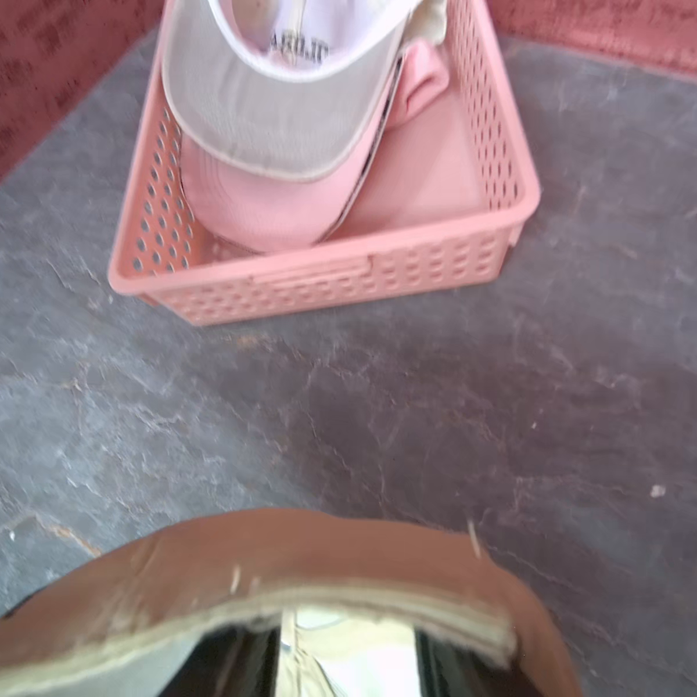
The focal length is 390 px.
how far to strafe and how far to raise or lower to aim at the white cap near (274, 103) -> 5.7 cm to the left, 10.7 cm up
how far to strafe and how far to raise or lower to aim at the pink basket near (335, 283) -> 0.6 cm to the left, 0.4 cm up
How far in the gripper's pointing direction does the pink basket near (335, 283) lie beyond the fingertips? -> 18.6 cm
Is the white cap near (274, 103) beyond where the jaws end up after a 12 cm advance along their pointing direction? Answer yes or no. -> yes
